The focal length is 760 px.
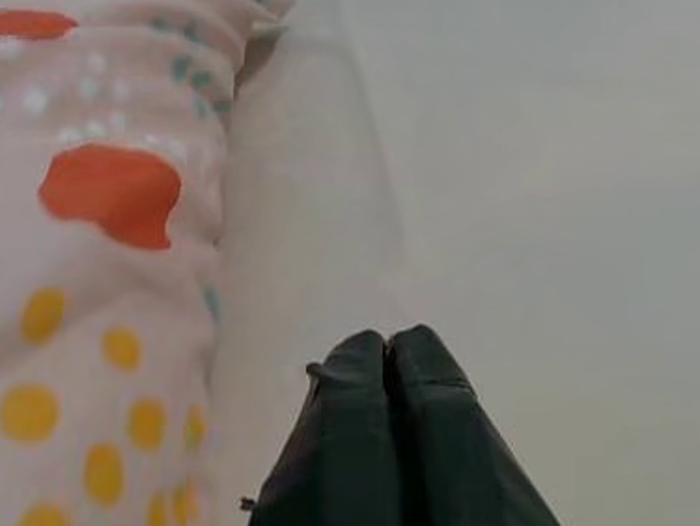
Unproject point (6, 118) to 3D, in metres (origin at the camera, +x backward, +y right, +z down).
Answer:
(-0.234, -0.109, -0.046)

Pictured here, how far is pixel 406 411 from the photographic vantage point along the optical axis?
83 mm

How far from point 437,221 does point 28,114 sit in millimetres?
175

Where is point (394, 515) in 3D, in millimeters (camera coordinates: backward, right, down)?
(-69, 4, 23)

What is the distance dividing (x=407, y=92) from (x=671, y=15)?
0.15 meters

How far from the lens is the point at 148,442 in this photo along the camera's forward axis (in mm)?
200

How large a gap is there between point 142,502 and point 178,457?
24mm

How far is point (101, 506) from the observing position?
174 millimetres

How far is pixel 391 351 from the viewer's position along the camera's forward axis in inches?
3.79

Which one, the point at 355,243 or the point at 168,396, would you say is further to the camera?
the point at 355,243

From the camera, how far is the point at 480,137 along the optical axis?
384 mm

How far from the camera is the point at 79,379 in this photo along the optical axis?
188mm

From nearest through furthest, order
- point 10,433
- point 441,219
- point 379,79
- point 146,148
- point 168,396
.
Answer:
point 10,433 → point 168,396 → point 146,148 → point 441,219 → point 379,79

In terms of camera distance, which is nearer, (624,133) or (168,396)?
(168,396)

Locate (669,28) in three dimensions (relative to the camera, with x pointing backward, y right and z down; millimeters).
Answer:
(-427, 174, -129)

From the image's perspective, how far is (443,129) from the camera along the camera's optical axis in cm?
39.8

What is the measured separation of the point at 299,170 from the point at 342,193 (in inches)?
1.51

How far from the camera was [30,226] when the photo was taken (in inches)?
8.00

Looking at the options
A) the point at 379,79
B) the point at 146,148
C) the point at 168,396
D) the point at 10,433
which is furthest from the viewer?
the point at 379,79

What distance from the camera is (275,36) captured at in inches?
21.96

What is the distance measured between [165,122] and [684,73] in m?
0.26

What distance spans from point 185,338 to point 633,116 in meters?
0.24

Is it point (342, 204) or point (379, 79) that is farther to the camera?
point (379, 79)
